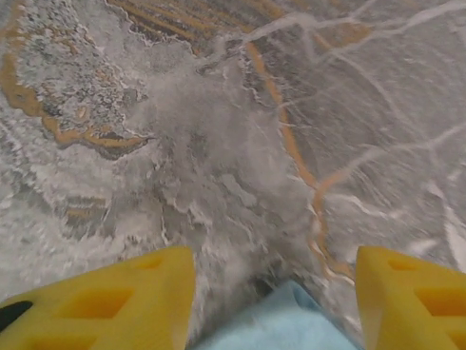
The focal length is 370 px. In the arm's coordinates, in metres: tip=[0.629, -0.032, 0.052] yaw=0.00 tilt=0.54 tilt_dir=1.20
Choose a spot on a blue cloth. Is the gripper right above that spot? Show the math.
Blue cloth: at (288, 323)
Spot straight below the gripper: (258, 245)
Gap right in the image ≈ 0.009 m
Gap up in the image ≈ -0.025 m
Image right, in the arm's axes = (cos(yaw), sin(yaw)) = (cos(0.00), sin(0.00)) = (1.000, 0.000)
Image up, in the arm's axes = (-sin(yaw), cos(yaw)) = (0.000, 1.000)
Move = gap right * image right + gap up * image up = 0.009 * (1.000, 0.000) + (-0.025) * (0.000, 1.000) = (0.009, -0.025) m
Target = tip + move = (0.629, -0.032) + (0.009, -0.025) = (0.638, -0.057) m
Length of the move = sqrt(0.009^2 + (-0.025)^2) = 0.027 m
Lined up (within 0.02 m)? 0.027 >= 0.02, so no
